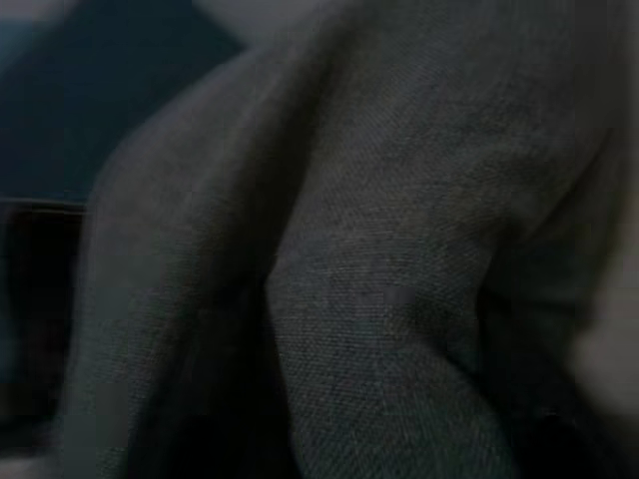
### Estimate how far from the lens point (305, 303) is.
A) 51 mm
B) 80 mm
B) 80 mm

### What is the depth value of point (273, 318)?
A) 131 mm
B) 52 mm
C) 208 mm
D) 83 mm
D) 83 mm

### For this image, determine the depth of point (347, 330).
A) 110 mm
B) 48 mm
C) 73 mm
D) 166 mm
C) 73 mm

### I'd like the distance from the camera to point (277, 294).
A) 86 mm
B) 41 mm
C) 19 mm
A) 86 mm

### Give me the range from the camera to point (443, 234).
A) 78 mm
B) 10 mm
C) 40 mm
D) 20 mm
A) 78 mm

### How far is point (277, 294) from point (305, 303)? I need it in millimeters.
9 mm

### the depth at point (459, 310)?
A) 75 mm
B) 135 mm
A) 75 mm

